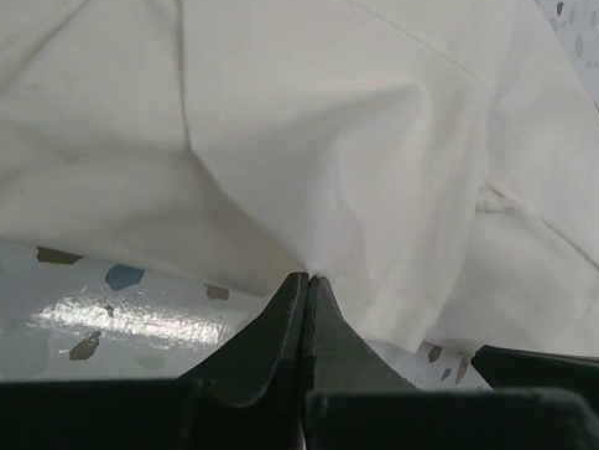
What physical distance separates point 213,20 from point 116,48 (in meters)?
0.042

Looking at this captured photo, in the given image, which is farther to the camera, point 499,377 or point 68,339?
point 499,377

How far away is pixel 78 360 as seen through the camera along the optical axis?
198 millimetres

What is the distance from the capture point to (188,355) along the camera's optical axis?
0.737 ft

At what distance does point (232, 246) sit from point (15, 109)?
10.1 centimetres

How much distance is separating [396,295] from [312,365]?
0.205 m

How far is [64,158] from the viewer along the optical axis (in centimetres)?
18.1

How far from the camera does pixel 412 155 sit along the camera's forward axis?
0.892 ft

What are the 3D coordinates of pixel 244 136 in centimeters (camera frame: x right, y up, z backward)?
(-2.4, 3.9, -21.6)

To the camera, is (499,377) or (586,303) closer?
(499,377)

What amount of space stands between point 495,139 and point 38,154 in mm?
284

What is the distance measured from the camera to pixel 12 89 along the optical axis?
0.167 metres

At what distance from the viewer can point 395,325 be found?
28.3 cm

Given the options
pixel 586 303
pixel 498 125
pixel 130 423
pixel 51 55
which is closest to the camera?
pixel 130 423

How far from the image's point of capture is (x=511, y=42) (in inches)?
12.10

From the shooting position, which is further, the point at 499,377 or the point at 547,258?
the point at 547,258

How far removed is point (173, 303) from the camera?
0.217 metres

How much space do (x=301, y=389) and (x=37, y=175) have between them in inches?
5.72

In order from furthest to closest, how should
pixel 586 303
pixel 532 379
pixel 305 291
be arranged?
pixel 586 303, pixel 532 379, pixel 305 291

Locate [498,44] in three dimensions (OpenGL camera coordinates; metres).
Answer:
(0.127, 0.115, -0.293)

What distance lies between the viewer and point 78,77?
0.591 feet

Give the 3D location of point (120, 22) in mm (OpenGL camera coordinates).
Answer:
(-68, 78, -186)

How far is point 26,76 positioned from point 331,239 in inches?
5.56
